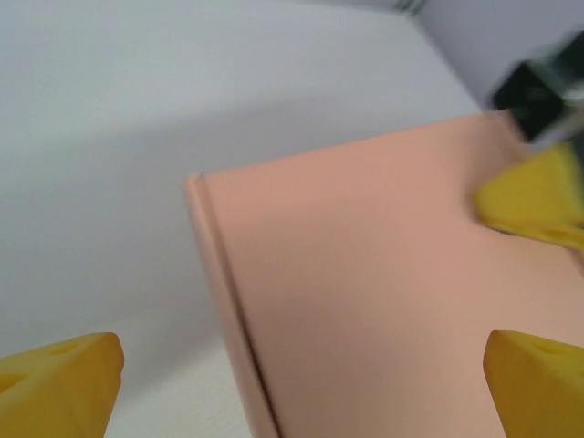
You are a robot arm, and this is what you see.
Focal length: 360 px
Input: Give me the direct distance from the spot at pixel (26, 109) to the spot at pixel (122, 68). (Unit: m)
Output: 0.087 meters.
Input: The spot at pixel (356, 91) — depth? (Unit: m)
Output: 0.468 meters.
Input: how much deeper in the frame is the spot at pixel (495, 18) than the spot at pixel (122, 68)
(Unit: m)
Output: 0.330 meters.
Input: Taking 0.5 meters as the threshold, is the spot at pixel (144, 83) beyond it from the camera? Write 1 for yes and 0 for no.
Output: 0
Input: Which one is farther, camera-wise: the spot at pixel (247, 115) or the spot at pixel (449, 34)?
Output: The spot at pixel (449, 34).
